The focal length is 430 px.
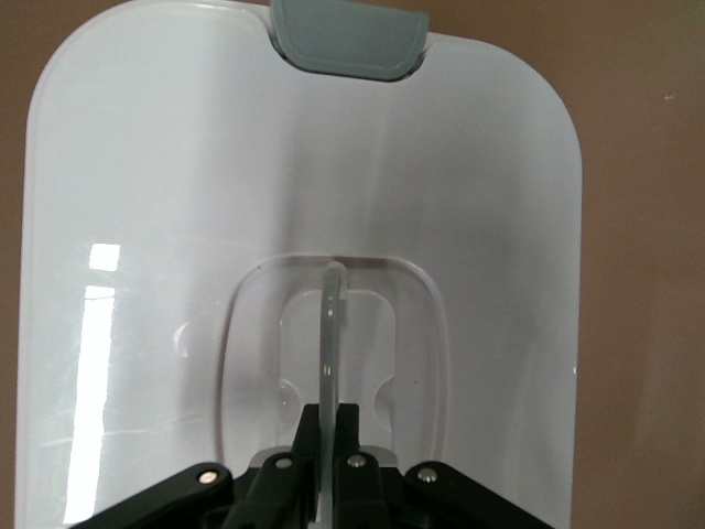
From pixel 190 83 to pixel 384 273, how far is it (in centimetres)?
12.6

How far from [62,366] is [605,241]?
372 millimetres

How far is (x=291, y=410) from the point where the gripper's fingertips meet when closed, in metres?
0.047

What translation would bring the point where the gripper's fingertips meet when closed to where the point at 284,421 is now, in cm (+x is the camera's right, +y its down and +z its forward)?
(-2.4, 1.1, 4.0)

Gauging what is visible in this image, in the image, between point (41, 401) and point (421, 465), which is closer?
point (421, 465)

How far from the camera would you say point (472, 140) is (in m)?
0.213

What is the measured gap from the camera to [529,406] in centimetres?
22.3

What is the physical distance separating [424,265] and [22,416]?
0.190 m

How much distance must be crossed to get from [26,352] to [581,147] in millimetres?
371

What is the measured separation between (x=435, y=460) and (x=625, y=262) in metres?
0.246

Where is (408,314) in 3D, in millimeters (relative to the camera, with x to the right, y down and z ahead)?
(27, 23, 221)

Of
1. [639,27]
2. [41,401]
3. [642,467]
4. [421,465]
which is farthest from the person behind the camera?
[642,467]

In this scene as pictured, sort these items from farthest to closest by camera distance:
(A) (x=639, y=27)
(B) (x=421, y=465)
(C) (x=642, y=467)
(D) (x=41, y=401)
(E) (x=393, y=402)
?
(C) (x=642, y=467) → (A) (x=639, y=27) → (E) (x=393, y=402) → (D) (x=41, y=401) → (B) (x=421, y=465)

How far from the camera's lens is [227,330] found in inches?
8.00

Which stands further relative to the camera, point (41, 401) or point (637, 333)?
point (637, 333)

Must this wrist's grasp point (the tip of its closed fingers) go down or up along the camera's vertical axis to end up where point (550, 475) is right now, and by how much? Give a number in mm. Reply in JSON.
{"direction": "down", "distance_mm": 45}

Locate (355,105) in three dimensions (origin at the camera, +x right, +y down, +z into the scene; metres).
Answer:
(0.000, -0.079, 0.206)

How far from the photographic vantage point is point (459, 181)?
216mm

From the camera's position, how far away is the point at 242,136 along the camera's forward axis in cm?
19.9

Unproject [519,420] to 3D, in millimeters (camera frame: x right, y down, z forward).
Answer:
(86, 80, 224)

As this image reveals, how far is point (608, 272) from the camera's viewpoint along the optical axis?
1.141 feet

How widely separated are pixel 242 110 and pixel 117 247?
8.4 cm

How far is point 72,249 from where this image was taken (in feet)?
0.592

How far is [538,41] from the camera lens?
12.40 inches

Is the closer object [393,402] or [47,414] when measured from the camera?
[47,414]

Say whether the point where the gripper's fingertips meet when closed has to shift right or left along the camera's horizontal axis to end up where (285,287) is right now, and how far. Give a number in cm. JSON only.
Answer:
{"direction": "left", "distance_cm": 2.4}

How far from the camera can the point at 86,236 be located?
182 millimetres
